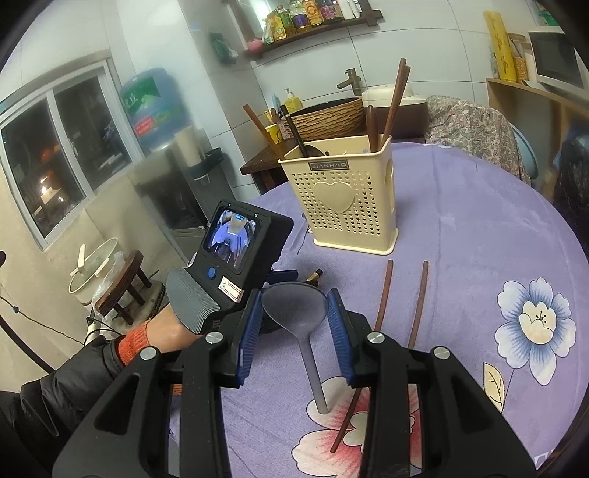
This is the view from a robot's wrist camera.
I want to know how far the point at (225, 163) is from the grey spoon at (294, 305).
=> 110.0 cm
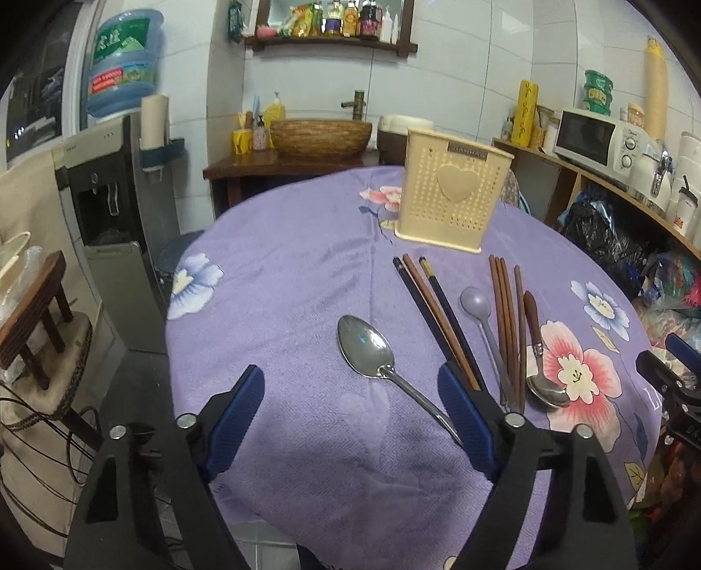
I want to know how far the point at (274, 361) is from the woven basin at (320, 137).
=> 78.6 cm
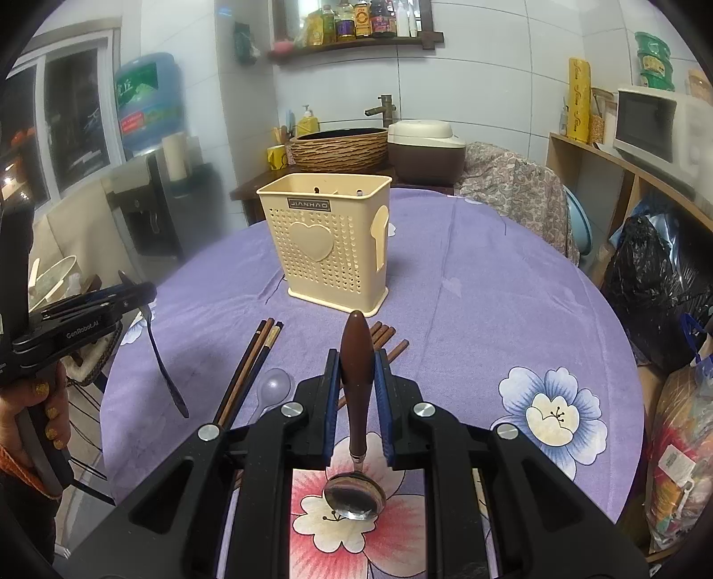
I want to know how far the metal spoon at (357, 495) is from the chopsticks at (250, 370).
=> 18.6 cm
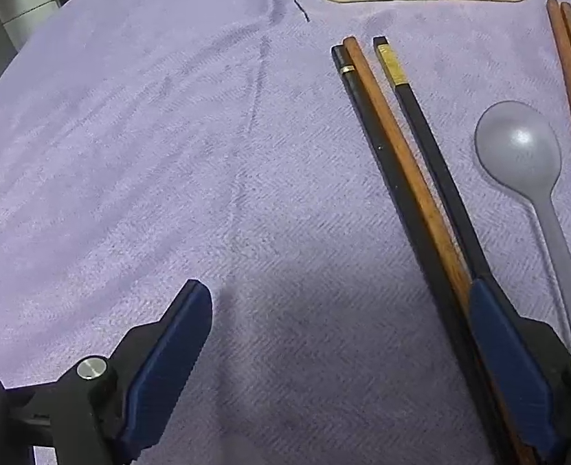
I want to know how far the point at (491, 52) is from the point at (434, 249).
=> 12.0 cm
